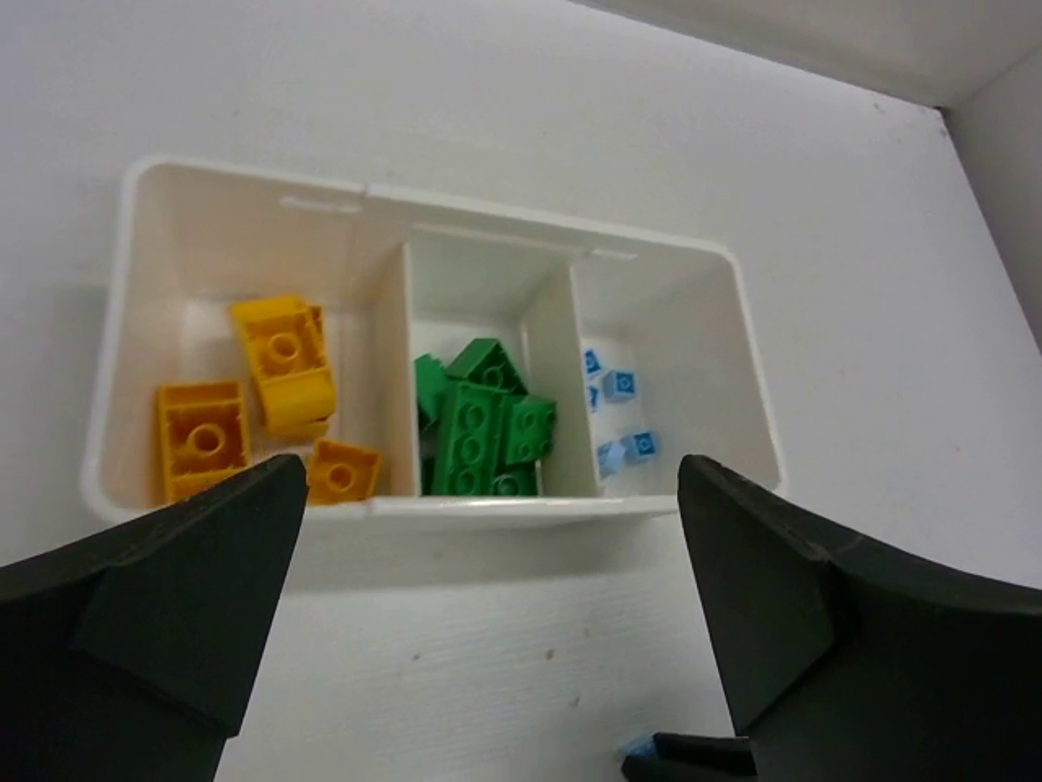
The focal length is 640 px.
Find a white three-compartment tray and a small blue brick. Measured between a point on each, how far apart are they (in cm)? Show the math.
White three-compartment tray: pixel (414, 272), depth ≈ 32.3 cm
Small blue brick: pixel (621, 382), depth ≈ 38.5 cm
Gap across the image ≈ 12.6 cm
Depth gap = 38.5 − 32.3 = 6.2 cm
Distance = √(gap across the image² + depth gap²) = √(12.6² + 6.2²) = 14.0 cm
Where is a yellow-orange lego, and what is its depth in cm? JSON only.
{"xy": [204, 439], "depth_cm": 26.3}
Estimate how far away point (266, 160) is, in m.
0.36
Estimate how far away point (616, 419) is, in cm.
38.8
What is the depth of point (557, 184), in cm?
44.1
